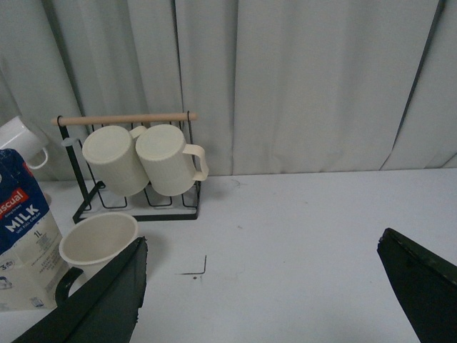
Query: How far ahead of the fingertips, along the gripper's axis, is the milk carton at 32,266? Round it. Reply in plain English.
Result: About 15 cm.
Query: Compute the distance from the fingertips to the rack at 166,209. Round it. Reply in plain English.
Result: Close to 45 cm.
Query: Fingertips: closer than 24 cm to the small white mug at 108,148? Reply YES or NO.
Result: NO
Query: To aim at the milk carton at 32,266, must I shift up or down in what my camera sees? Reply in plain English.
Result: It has to go down to point at the milk carton at 32,266.
Query: The cup at 164,151: left or right of the hand? Reply in plain English.
Result: Confirmed: left.
Query: Camera distance of the cup at 164,151? Round it. Reply in plain English.
Result: I'd say 41 cm.
